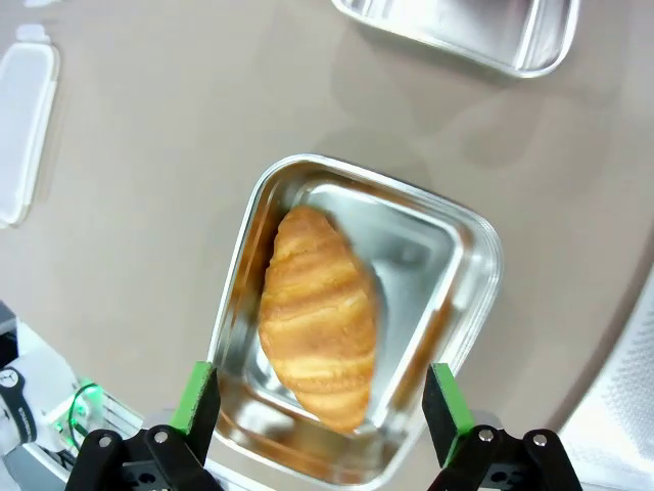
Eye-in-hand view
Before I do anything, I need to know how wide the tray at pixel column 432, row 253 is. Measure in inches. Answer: Somewhere near 5.0 in.
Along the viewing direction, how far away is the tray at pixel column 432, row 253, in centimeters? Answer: The depth is 21.6 cm.
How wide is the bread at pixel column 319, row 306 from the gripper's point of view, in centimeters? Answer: Looks like 6.8 cm.
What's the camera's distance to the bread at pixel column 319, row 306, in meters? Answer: Approximately 0.197 m.
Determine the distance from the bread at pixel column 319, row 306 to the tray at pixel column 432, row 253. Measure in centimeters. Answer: Roughly 7.5 cm.
